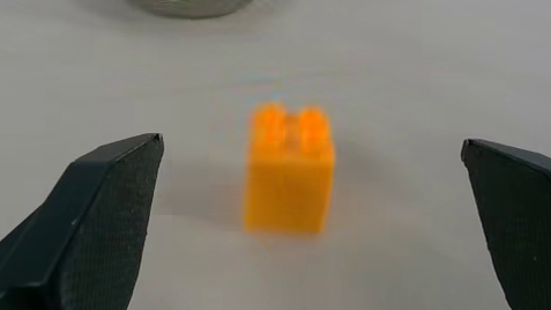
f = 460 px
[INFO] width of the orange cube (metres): 0.03
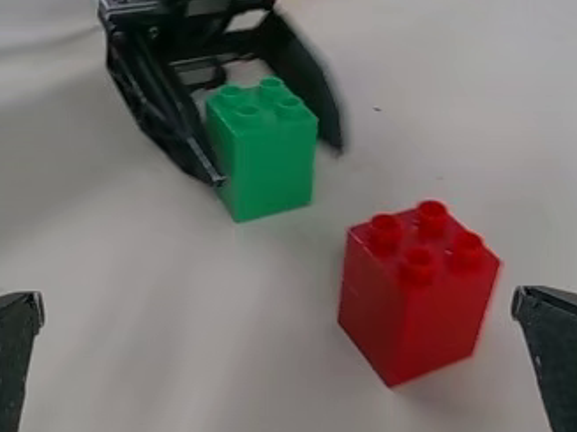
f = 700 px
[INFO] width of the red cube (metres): 0.05
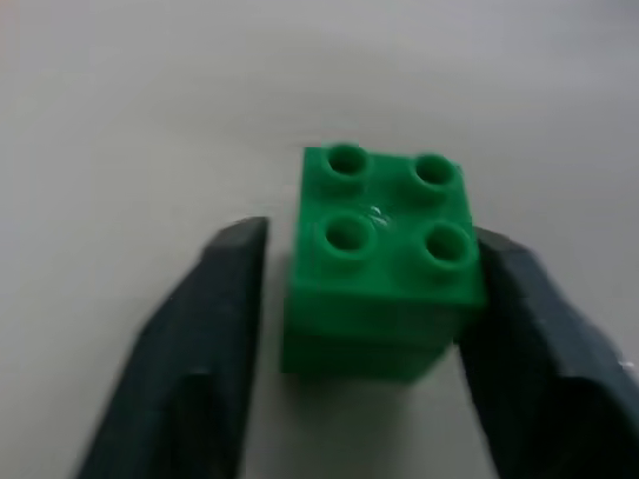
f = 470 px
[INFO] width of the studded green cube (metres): 0.03
